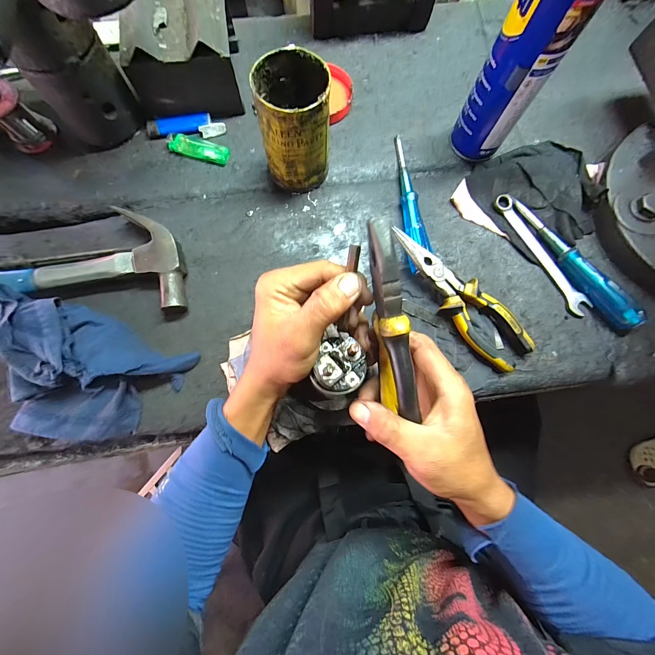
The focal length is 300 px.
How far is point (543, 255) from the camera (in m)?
0.350
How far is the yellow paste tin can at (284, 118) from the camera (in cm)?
33.3
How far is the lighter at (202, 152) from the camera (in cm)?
38.1
